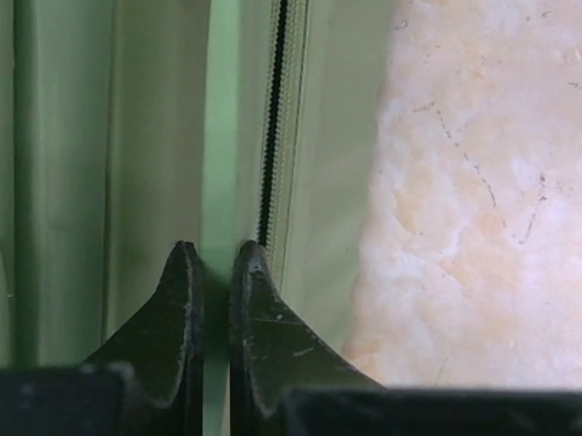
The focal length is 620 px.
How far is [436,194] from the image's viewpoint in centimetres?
29.5

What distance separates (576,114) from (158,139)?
7.48 inches

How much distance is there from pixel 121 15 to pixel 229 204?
0.05 metres

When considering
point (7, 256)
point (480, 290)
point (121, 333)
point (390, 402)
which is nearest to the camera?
point (390, 402)

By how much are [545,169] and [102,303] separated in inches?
7.95

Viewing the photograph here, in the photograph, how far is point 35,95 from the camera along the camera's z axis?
0.11 m

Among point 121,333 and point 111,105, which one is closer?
point 121,333

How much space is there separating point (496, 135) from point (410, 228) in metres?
0.06

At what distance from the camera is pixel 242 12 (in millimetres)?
132

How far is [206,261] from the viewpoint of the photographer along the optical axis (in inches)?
5.39

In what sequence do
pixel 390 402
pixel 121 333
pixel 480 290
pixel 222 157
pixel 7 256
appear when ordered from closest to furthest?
pixel 390 402 < pixel 121 333 < pixel 7 256 < pixel 222 157 < pixel 480 290

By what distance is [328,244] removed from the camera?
26.6cm

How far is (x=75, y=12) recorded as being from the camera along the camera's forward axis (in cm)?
11.3

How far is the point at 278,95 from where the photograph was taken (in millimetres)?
174

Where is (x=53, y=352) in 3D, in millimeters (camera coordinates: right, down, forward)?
(-50, 28, 127)

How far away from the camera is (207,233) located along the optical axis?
0.14 metres

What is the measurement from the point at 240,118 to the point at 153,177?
25mm

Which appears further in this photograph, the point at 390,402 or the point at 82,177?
the point at 82,177

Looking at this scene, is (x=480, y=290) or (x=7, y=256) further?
(x=480, y=290)

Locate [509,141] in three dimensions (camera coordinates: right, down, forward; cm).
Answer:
(9.2, -3.3, 27.5)

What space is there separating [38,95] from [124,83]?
24 mm

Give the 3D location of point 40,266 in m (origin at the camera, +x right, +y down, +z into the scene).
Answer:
(-0.049, 0.010, 0.119)

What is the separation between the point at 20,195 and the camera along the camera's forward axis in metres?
0.11
